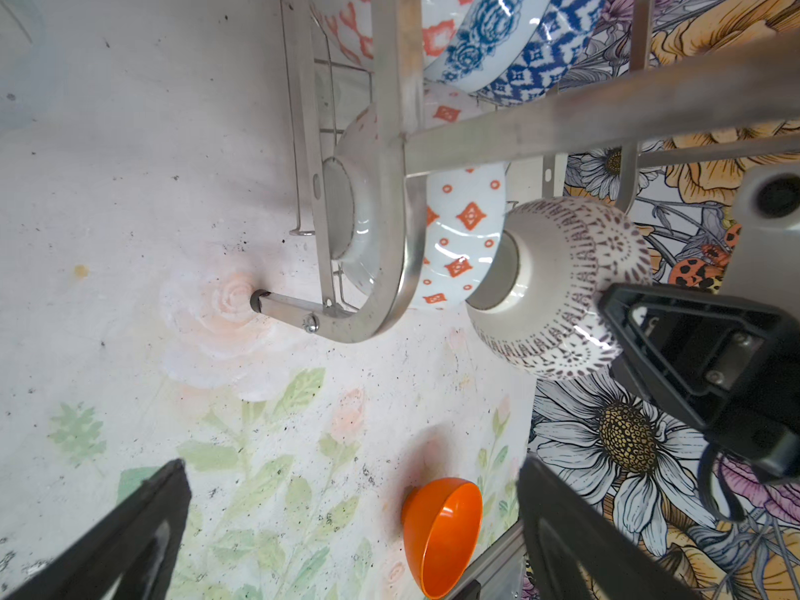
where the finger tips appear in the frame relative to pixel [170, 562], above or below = Above.
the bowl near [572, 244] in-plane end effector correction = 0.120 m right and 0.026 m up.
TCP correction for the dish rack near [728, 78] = 0.062 m right and 0.092 m up.
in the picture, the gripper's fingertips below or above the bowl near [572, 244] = Below.
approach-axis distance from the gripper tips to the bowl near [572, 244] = 0.110 m.
